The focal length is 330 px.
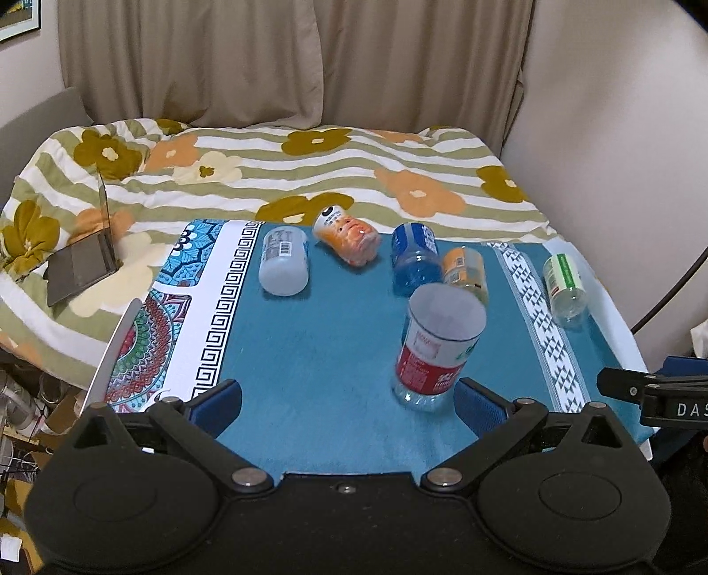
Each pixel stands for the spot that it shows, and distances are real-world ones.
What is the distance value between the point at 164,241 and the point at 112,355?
0.52 meters

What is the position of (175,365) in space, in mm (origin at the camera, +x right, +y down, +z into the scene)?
(-191, 64, 329)

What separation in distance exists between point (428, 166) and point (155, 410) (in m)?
1.16

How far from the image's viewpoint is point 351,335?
15.22 inches

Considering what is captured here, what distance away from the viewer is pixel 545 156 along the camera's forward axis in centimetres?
95.3

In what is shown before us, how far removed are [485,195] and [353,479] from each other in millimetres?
1100

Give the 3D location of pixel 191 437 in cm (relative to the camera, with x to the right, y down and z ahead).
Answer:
(-3.9, 3.3, 7.3)

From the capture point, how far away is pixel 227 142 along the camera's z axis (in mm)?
1114

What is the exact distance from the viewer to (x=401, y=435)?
1.029 ft

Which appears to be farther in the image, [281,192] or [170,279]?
[281,192]

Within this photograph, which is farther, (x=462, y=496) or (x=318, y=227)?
(x=318, y=227)

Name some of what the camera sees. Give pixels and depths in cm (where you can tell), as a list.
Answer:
- teal cloth (319, 354): 36.7 cm
- laptop (84, 261): 65.0 cm
- red-labelled cup (436, 350): 24.9 cm
- flowered quilt (310, 173): 96.4 cm
- wall (620, 133)

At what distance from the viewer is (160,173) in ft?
3.16

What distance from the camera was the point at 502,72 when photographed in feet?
3.29

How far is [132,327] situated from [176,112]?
1445 millimetres

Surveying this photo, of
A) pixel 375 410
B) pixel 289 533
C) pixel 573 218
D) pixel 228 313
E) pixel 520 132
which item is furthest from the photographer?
pixel 520 132

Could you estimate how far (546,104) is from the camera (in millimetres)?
875

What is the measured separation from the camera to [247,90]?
1187 millimetres
